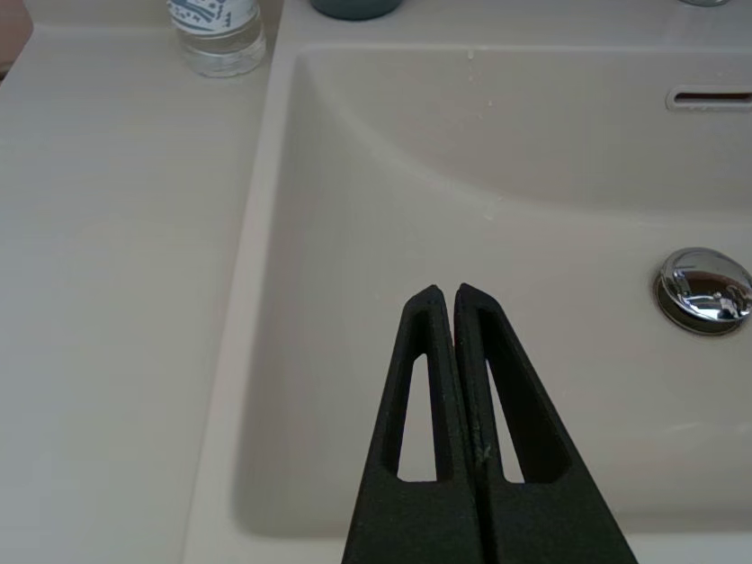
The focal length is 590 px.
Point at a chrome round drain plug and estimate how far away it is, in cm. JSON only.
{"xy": [702, 284], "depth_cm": 43.4}
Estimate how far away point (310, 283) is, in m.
0.332
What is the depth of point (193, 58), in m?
0.457
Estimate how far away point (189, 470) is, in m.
0.320
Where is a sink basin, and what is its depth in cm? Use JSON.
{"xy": [506, 151], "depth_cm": 45.0}
